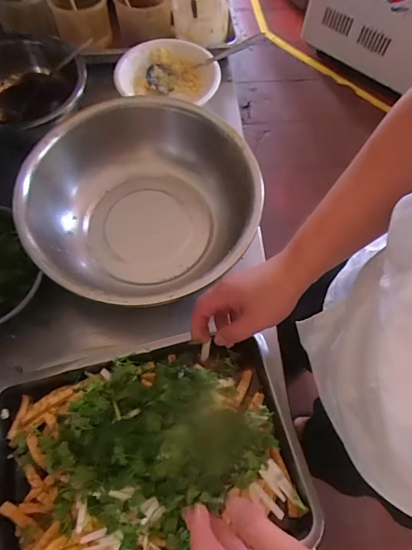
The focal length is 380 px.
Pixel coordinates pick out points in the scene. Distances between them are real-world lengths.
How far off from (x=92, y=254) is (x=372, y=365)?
523mm

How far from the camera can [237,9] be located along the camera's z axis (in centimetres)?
234.0

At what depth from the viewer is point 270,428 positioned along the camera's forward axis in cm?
50.0

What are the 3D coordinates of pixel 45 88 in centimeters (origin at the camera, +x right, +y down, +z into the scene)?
(-35.3, -41.1, 83.7)

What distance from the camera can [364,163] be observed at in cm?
38.7

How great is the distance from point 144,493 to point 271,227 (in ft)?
4.486

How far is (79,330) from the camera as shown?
67.8 cm

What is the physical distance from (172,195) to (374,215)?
443 millimetres

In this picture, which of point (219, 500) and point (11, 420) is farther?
point (11, 420)

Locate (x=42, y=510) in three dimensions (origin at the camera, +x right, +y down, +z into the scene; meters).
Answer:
(-0.195, 0.280, 0.451)

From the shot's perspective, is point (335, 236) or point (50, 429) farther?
point (50, 429)

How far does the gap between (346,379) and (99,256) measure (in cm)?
48.0

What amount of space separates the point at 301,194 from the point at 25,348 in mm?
1286

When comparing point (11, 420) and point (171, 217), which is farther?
point (171, 217)

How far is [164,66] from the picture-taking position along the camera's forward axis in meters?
0.870

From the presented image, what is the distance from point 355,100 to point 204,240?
1921 millimetres

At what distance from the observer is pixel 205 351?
0.560 m

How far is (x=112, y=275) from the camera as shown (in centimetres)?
67.7

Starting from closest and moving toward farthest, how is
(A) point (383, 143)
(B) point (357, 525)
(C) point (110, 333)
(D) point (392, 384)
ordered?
1. (D) point (392, 384)
2. (A) point (383, 143)
3. (C) point (110, 333)
4. (B) point (357, 525)

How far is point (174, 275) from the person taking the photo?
0.696 meters

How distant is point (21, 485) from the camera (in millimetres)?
502

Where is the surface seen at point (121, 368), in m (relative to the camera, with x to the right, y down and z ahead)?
(-0.116, 0.128, 0.517)

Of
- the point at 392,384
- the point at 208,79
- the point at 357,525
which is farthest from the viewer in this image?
the point at 357,525
